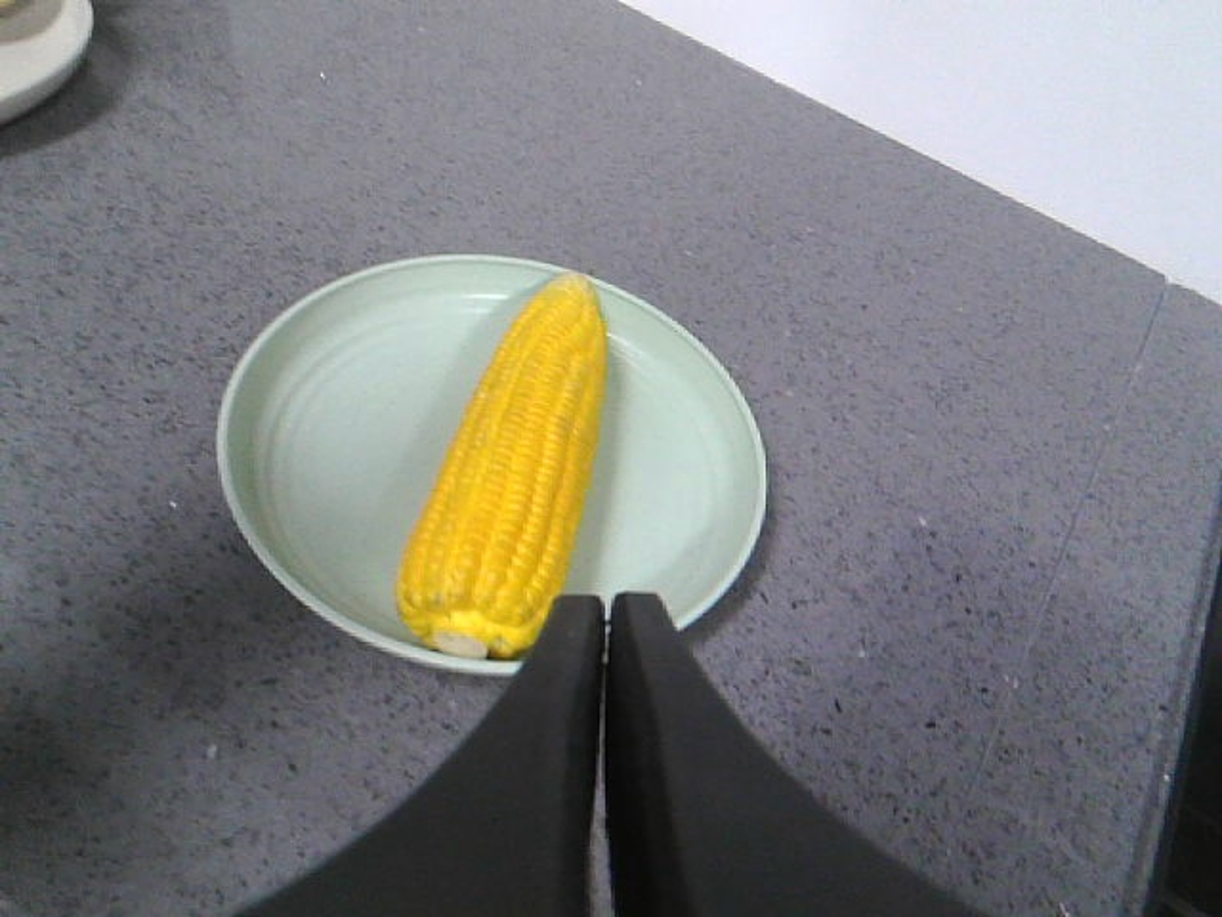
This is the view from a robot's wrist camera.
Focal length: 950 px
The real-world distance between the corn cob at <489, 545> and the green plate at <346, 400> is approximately 11.2 cm.
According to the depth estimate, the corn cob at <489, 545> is 28.8 cm from the camera.
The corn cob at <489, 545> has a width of 4.7 cm.
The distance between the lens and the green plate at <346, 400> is 36.6 cm.
